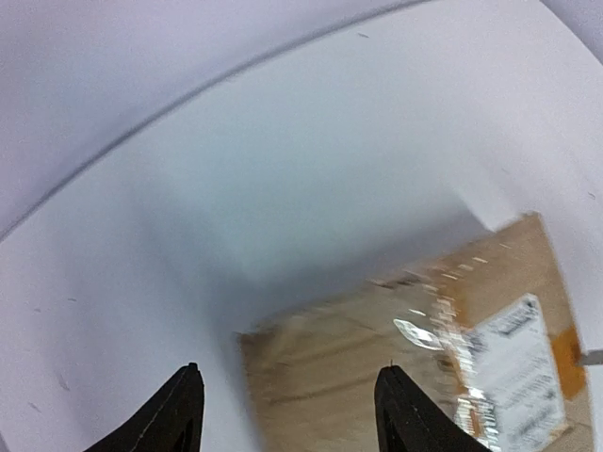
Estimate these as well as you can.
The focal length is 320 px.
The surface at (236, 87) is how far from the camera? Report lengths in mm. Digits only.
330

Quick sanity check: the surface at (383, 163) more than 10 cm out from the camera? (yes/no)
Yes

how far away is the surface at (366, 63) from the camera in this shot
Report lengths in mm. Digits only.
335

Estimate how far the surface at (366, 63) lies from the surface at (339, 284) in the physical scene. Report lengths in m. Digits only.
0.249

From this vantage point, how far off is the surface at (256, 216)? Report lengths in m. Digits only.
0.286

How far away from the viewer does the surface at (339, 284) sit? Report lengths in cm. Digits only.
26.7

